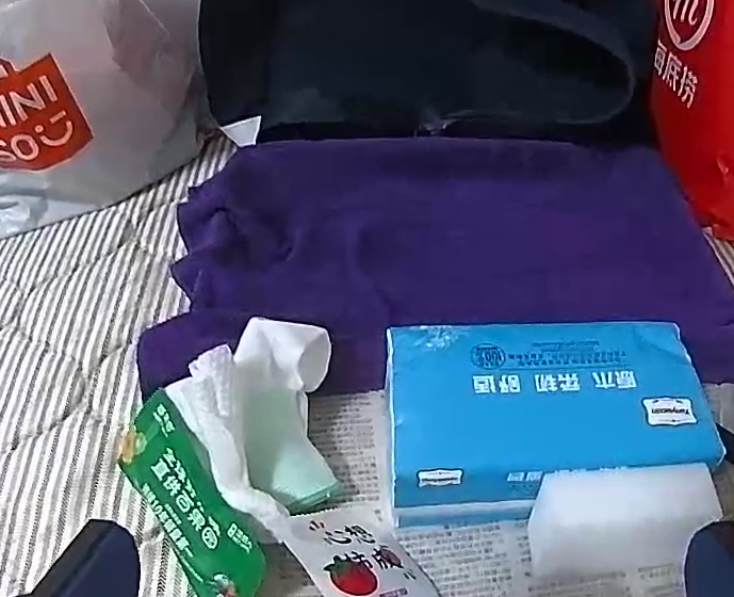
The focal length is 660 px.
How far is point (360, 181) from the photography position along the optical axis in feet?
1.620

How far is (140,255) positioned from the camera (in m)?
0.466

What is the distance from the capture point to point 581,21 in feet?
1.411

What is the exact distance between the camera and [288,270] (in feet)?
1.411

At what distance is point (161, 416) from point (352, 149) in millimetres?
258

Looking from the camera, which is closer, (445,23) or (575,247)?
(575,247)

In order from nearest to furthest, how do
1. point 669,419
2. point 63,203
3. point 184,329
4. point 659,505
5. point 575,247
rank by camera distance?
point 659,505, point 669,419, point 184,329, point 575,247, point 63,203

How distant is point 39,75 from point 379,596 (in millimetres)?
380

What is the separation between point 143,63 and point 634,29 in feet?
1.298

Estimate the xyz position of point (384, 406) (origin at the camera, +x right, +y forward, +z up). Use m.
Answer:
(0.009, 0.332, -0.055)

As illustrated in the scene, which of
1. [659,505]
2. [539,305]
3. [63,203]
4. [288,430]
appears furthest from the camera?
[63,203]

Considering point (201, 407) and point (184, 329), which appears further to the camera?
point (184, 329)

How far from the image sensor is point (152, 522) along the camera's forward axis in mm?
311

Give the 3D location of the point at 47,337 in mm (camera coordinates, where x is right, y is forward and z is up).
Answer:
(-220, 411, -24)

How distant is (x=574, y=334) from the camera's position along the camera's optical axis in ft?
1.028

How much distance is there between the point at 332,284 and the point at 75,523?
215 millimetres

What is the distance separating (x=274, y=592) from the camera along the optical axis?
0.282 meters

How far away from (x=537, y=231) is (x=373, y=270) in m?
0.124

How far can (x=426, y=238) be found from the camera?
1.498ft

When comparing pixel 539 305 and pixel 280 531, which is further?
pixel 539 305

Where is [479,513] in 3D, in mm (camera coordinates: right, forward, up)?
(53, 294, -101)

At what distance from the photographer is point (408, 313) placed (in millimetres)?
400

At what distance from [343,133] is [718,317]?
0.982ft
